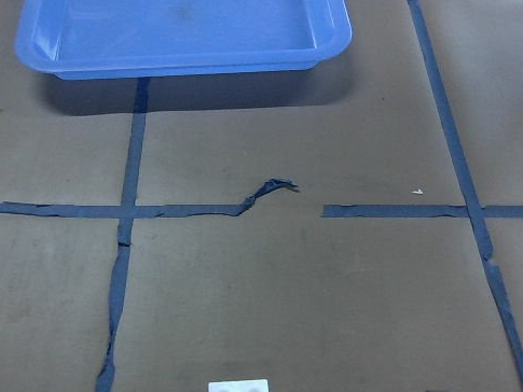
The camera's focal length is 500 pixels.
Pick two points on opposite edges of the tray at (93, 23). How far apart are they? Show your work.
Real span: about 26.6 cm
Edges: (19, 24), (349, 24)
Span in the image = 349 - 19 = 330 px
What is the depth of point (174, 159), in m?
0.368
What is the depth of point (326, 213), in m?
0.343
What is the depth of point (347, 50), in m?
0.431
